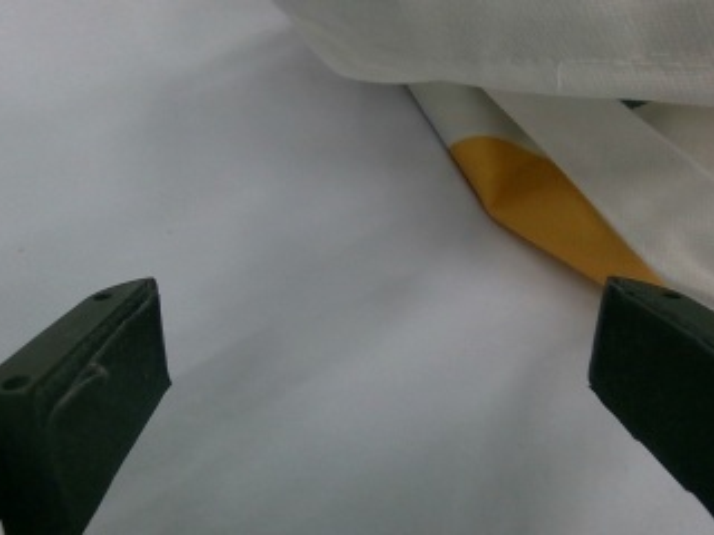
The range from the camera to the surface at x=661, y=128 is 14.0 centimetres.
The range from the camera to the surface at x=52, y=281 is 13.1 centimetres.
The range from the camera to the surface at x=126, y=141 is 15.2 centimetres.
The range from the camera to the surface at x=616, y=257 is 15.4 centimetres.
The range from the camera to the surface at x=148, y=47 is 16.7 centimetres.
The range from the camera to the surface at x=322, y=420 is 13.8 centimetres.
